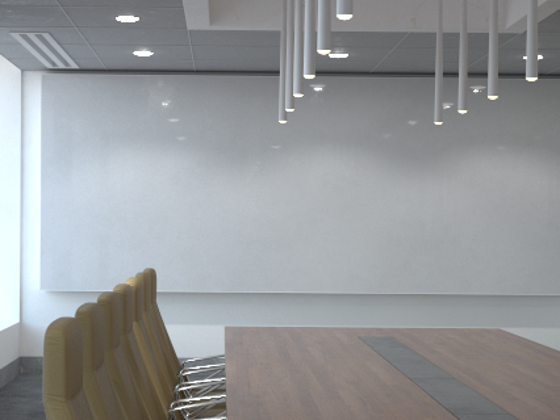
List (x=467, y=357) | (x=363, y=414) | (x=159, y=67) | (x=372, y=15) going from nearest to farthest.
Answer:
(x=363, y=414), (x=467, y=357), (x=372, y=15), (x=159, y=67)

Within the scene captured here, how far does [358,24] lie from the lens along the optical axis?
33.9 ft

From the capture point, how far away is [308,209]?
13.3 metres

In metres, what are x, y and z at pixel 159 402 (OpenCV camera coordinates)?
(-0.69, 1.11, 6.64)

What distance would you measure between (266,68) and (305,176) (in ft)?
4.25

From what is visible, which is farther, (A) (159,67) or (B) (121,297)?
(A) (159,67)

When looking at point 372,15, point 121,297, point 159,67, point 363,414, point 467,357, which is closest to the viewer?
point 363,414

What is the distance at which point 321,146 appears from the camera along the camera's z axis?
1332cm

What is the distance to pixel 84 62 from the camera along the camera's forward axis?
12667 mm

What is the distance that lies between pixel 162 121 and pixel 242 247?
1699 millimetres

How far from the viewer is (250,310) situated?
13.5 metres

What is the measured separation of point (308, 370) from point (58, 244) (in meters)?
6.94

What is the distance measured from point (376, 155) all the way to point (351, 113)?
1.82 ft

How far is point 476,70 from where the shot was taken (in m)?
13.2

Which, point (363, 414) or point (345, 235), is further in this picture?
point (345, 235)

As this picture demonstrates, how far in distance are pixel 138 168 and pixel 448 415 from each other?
8.43 metres

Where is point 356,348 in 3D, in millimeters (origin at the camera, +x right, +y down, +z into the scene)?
(530, 959, 8059)

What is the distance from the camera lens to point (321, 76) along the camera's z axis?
13328 mm

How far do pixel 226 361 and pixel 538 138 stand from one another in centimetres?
728

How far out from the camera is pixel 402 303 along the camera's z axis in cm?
1355

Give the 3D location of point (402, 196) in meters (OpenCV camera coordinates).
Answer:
(1.40, -0.15, 13.36)

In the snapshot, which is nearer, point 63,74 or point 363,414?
point 363,414

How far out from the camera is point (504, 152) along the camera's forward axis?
44.0 ft
